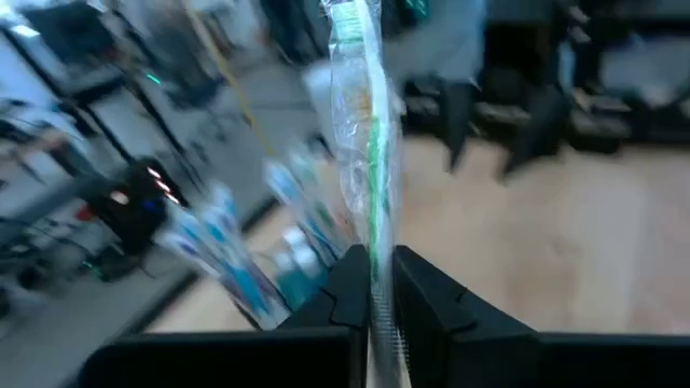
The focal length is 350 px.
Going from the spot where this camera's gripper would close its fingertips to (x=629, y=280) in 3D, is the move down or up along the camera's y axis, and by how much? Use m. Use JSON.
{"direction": "down", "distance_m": 0.065}

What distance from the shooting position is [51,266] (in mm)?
2541

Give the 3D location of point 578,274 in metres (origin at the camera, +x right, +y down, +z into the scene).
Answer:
(0.250, 0.083, 0.374)

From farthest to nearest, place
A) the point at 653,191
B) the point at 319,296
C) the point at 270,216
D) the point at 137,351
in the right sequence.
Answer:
the point at 270,216 > the point at 653,191 > the point at 319,296 > the point at 137,351

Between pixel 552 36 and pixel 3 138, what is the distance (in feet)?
10.035

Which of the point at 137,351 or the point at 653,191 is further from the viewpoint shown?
the point at 653,191

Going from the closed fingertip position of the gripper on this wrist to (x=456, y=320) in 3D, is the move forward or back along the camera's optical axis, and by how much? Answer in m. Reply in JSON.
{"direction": "back", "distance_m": 0.047}

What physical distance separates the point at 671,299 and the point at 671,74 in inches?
19.45

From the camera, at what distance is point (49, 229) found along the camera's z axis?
8.177 feet

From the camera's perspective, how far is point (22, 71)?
297.7cm

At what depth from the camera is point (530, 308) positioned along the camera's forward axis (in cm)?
36.0

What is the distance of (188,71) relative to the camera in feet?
11.339

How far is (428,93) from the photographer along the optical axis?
313mm

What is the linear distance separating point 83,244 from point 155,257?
26.70 inches

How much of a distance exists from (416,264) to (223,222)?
27.5 centimetres

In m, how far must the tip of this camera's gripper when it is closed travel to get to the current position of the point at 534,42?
0.240

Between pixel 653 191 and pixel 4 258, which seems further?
pixel 4 258

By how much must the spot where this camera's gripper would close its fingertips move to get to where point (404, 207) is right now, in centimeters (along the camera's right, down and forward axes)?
(8.0, -0.4, 44.3)

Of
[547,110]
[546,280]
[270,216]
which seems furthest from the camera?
[270,216]

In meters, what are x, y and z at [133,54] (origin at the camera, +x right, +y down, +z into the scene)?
(-1.670, -1.115, 2.689)

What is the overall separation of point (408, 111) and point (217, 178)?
2787mm

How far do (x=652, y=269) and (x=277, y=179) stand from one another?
389mm

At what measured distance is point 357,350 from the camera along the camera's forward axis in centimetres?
4.5

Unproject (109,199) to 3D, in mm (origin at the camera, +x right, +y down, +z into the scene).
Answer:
(-1510, 14, 2192)

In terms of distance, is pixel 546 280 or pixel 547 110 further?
pixel 546 280

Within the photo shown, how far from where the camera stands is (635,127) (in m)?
0.495

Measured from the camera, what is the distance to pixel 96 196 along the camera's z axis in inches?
84.02
